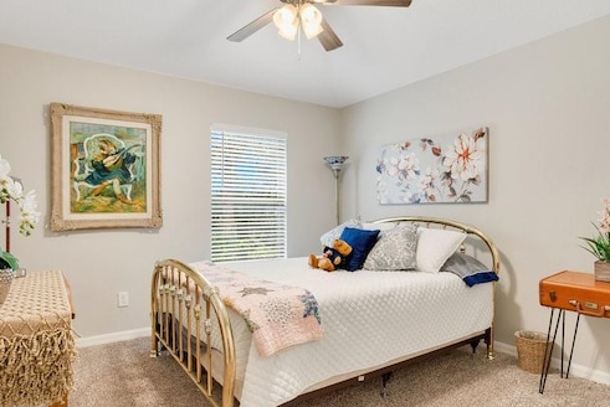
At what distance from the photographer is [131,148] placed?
3462 mm

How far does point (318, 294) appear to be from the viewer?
216cm

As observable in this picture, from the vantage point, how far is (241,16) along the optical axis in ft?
8.76

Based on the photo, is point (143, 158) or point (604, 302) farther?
point (143, 158)

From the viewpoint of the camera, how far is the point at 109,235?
11.1 ft

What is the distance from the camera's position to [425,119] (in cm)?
385

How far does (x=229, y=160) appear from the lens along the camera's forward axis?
4.09 meters

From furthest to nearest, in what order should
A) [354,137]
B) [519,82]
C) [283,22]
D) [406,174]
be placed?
1. [354,137]
2. [406,174]
3. [519,82]
4. [283,22]

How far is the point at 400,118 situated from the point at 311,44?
1.39 metres

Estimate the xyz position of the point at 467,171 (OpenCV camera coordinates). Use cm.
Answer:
(142, -28, 346)

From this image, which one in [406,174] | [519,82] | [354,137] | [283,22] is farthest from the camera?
[354,137]

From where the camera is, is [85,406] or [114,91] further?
[114,91]

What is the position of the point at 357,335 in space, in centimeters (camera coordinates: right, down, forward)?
(30, 76, 222)

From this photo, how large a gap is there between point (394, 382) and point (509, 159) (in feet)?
6.48

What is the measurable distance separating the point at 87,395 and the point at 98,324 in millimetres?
1064

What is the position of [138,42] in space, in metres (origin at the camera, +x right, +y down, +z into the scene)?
(-1.32, -1.27, 3.02)

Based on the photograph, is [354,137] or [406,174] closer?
[406,174]

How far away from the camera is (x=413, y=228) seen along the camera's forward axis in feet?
10.6

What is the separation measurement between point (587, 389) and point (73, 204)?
404 centimetres

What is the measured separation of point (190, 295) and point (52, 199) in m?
1.76

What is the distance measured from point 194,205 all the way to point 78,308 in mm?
1354

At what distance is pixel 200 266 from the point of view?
2956 mm

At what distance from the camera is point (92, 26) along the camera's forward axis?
276cm
